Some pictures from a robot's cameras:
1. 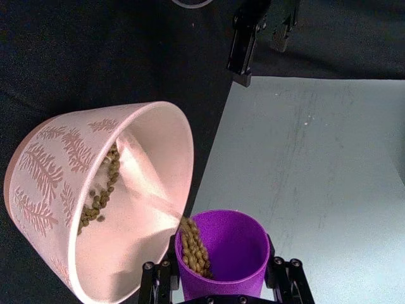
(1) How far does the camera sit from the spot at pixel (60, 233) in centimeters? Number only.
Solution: 11.6
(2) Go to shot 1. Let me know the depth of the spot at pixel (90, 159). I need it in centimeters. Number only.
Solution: 11.8
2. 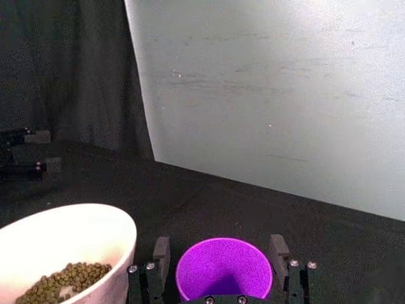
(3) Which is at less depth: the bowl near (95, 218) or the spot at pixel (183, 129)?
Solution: bowl near (95, 218)
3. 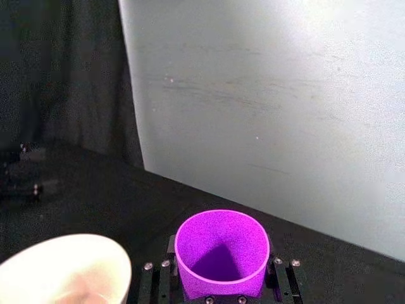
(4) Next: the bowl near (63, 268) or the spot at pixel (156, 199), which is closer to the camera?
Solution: bowl near (63, 268)
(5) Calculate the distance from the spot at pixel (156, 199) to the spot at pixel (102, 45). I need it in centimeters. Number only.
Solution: 60.8
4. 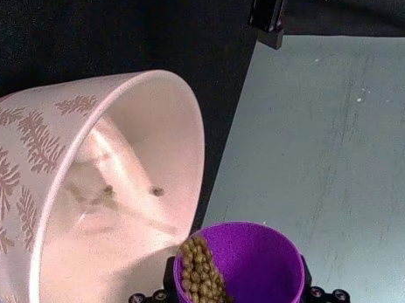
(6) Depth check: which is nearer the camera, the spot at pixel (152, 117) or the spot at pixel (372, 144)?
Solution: spot at pixel (152, 117)
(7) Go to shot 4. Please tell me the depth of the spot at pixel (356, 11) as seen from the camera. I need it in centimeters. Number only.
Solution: 72.4
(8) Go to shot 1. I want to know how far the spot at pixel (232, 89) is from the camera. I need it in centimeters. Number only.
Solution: 89.2
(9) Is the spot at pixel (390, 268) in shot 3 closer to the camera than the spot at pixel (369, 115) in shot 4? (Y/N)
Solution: Y.
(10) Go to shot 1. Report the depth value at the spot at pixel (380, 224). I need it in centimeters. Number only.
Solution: 66.0
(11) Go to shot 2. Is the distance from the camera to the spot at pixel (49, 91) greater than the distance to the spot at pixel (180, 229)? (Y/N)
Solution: Y.
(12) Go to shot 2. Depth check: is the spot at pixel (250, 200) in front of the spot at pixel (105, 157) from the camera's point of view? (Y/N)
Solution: Y.
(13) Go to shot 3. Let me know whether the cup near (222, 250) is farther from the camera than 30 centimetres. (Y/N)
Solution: N.
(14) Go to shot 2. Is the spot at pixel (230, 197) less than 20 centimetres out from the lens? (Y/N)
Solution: N.
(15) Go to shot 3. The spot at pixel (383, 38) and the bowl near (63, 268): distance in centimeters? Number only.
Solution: 70.6
